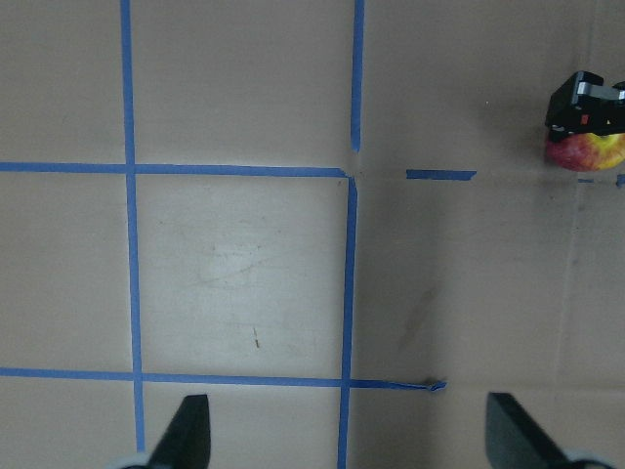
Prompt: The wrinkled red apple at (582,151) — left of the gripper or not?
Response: no

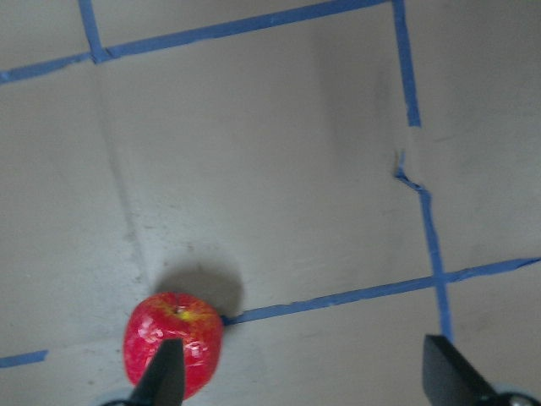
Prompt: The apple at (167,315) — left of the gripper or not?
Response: yes

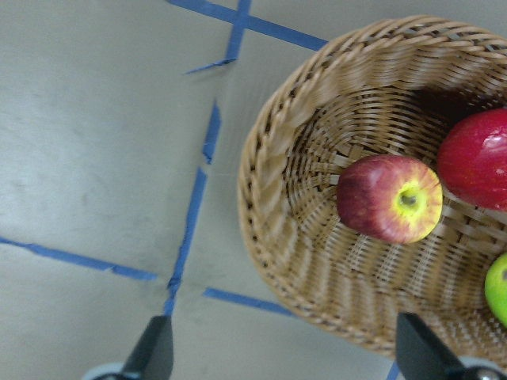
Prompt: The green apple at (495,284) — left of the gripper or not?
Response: no

